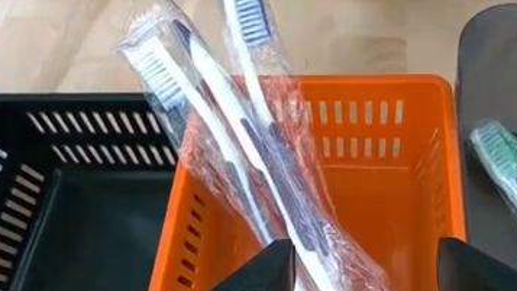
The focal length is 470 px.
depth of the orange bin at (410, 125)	21.8 centimeters
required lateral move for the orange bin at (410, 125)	right
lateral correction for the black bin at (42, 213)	left
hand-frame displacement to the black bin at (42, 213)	left 15.7 centimeters / down 4.9 centimeters / forward 12.7 centimeters
